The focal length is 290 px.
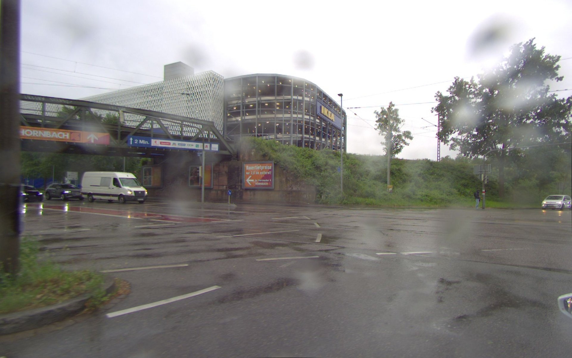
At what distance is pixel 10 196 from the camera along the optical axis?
3514mm

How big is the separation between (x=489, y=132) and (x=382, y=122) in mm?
19472

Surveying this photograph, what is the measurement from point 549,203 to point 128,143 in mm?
42096

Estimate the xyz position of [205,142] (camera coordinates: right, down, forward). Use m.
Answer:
(-9.03, -4.09, 32.10)

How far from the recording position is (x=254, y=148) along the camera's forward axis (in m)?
32.0

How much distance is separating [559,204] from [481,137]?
16714mm

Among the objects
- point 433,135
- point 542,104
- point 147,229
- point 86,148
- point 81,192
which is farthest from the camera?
point 433,135

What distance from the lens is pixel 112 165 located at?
2346 inches

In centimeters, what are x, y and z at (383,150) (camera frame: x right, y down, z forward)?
(1212, -374, 3737)

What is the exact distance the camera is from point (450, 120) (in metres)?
43.0

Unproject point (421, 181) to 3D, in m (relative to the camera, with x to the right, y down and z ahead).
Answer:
(17.10, 0.03, 37.60)

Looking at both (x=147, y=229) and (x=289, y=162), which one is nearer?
(x=147, y=229)

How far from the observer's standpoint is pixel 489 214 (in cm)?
1710

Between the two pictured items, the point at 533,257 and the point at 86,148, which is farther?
the point at 86,148

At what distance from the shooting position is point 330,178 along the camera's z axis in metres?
31.0

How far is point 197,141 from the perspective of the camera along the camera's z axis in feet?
104

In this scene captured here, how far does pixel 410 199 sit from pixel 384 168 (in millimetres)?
9921

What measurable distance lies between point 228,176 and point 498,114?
39532 millimetres

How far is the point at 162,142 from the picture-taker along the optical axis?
30.0 meters

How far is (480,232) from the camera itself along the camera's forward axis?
397 inches

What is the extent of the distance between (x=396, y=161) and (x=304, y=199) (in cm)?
2097

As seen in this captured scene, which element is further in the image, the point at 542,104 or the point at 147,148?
the point at 542,104

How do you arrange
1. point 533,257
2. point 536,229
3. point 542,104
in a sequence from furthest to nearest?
point 542,104, point 536,229, point 533,257
